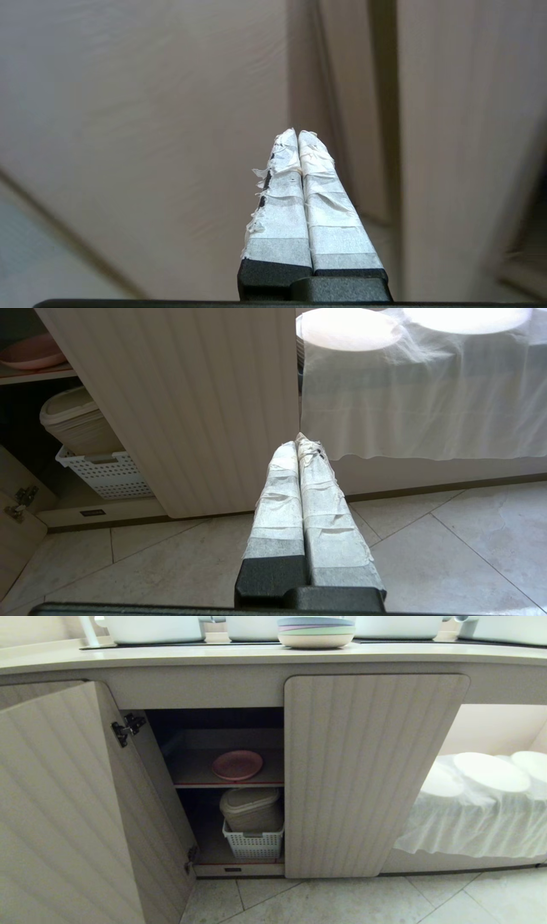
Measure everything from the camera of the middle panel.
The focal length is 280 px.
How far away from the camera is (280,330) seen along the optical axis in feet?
1.56

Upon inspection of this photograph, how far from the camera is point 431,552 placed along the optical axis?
0.73m

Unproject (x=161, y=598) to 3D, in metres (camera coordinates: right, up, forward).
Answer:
(-0.304, -0.361, 0.726)

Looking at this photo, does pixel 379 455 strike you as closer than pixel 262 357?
No

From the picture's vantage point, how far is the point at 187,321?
1.486ft

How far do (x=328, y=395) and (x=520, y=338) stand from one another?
403 mm

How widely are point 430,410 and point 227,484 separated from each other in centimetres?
53.3

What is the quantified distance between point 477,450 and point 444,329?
0.33 metres

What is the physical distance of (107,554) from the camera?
828 millimetres

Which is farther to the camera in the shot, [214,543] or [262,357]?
[214,543]

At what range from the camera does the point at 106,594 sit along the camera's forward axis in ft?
2.45

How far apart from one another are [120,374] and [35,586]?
0.71m

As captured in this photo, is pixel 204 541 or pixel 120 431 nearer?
pixel 120 431

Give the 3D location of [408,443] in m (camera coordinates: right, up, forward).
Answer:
(0.331, 0.050, 0.682)

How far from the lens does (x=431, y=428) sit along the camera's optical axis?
654mm

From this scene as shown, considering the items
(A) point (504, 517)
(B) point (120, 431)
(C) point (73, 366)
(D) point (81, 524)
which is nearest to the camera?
(C) point (73, 366)

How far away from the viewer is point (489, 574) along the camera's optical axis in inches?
27.05

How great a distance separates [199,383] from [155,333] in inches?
4.41

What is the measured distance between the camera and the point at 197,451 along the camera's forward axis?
660mm

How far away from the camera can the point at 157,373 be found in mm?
515

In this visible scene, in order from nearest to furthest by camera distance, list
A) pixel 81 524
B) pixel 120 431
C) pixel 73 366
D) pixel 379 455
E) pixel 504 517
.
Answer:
pixel 73 366 → pixel 120 431 → pixel 379 455 → pixel 504 517 → pixel 81 524

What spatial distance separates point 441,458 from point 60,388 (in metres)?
1.09

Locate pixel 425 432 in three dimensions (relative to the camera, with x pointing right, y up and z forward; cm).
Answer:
(36.2, 7.4, 66.2)
